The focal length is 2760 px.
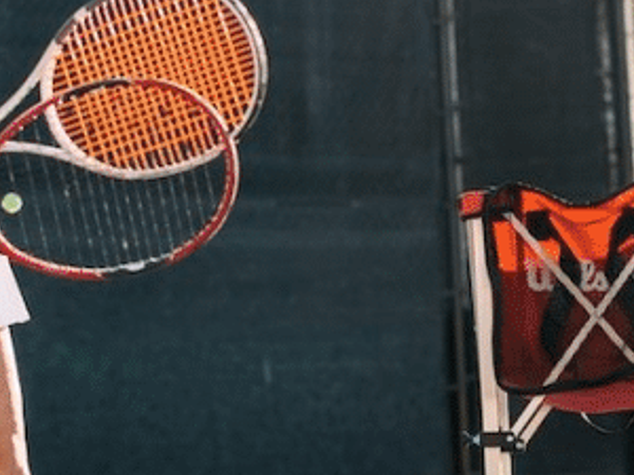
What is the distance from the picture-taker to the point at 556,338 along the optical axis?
5.14 meters

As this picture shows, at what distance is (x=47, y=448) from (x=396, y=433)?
1.13m

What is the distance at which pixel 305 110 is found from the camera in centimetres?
826

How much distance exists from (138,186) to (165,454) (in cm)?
98

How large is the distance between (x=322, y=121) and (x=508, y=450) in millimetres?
3414

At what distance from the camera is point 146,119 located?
428 centimetres

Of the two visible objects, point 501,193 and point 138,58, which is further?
point 501,193

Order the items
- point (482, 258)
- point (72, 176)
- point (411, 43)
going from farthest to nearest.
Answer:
point (411, 43), point (72, 176), point (482, 258)

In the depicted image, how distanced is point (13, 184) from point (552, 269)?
8.20ft

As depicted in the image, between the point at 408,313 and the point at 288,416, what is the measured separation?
52 cm

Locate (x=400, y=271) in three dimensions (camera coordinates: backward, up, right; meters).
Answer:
(-8.36, -0.10, 0.25)

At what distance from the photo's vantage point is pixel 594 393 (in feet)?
17.0

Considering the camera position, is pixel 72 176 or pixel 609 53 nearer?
pixel 72 176

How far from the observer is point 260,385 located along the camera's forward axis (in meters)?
8.08

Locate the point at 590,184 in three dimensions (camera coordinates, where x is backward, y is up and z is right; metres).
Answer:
(-8.88, 0.17, 0.87)

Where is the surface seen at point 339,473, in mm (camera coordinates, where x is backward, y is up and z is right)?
(-8221, -702, 65)

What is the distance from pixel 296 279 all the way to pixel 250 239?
0.19 meters

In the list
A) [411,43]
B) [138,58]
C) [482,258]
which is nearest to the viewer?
[138,58]

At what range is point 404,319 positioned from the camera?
8.34 meters

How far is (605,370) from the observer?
16.9 feet

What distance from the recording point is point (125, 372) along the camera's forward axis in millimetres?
7868

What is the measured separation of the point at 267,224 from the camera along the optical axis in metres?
8.12

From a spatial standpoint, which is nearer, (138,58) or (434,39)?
(138,58)
